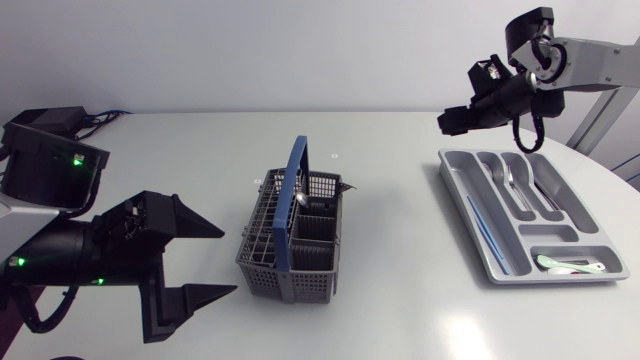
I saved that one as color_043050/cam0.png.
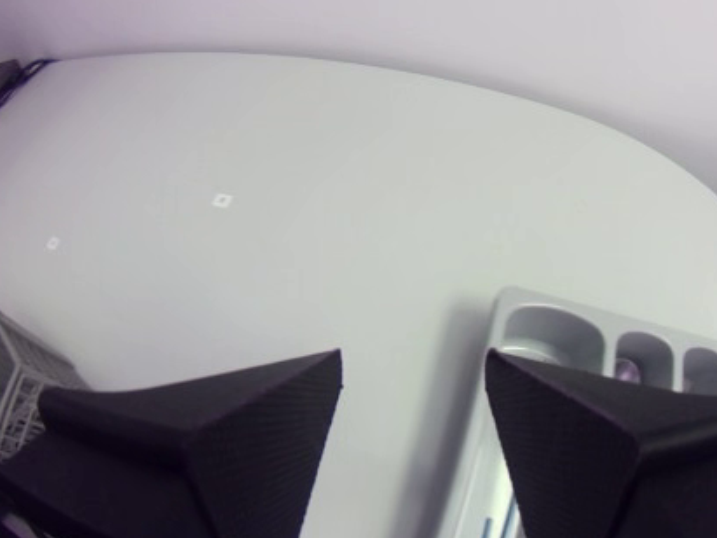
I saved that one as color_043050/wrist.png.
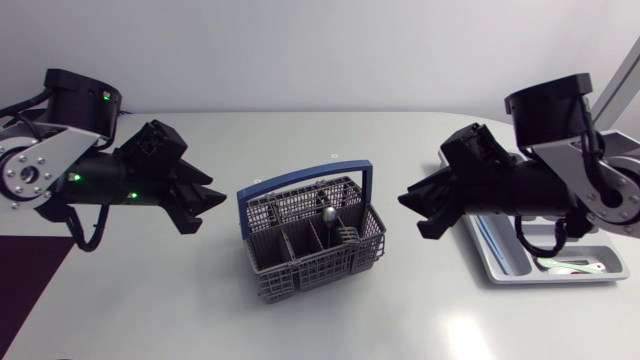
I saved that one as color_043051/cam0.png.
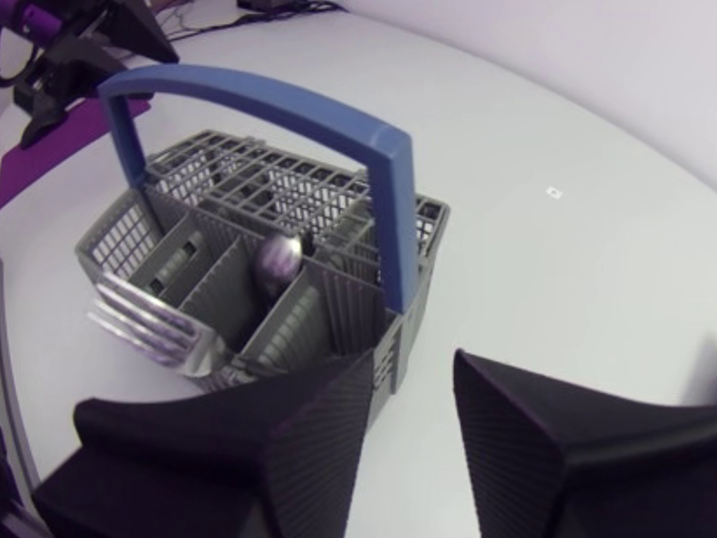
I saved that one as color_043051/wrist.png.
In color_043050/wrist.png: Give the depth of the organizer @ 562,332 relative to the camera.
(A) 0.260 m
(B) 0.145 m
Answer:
(A)
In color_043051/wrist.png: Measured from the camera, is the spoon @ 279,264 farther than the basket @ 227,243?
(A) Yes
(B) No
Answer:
(B)
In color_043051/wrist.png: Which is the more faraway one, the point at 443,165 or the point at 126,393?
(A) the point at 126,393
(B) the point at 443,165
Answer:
(B)
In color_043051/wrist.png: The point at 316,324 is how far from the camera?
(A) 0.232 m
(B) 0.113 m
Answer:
(A)
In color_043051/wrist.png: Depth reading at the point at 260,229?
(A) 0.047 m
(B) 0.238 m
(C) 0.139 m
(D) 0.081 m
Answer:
(B)
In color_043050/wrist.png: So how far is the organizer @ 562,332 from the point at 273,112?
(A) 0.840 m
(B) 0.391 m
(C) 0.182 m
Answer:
(B)
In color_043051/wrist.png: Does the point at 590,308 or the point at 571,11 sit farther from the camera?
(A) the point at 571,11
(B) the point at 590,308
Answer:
(A)
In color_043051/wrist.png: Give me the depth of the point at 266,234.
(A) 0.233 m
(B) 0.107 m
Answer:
(A)
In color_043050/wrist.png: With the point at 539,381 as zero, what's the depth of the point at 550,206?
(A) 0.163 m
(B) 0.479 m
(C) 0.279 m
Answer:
(C)
